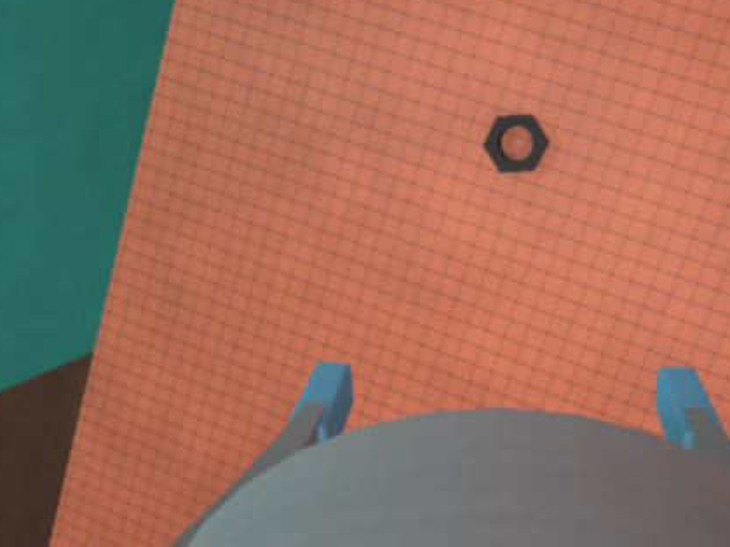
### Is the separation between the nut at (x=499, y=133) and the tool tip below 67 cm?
yep

